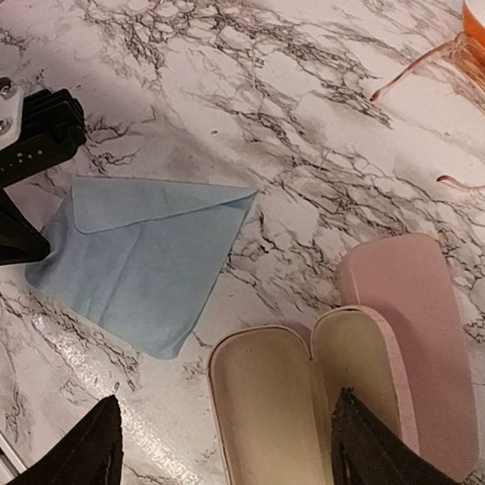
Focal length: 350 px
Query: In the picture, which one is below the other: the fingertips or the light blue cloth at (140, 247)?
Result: In the picture, the fingertips are below the light blue cloth at (140, 247).
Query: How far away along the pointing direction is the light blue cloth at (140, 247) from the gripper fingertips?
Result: 14.7 centimeters ahead.
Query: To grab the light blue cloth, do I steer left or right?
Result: Looks like left.
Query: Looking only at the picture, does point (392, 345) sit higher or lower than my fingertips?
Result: In the picture, point (392, 345) appears higher than the fingertips.
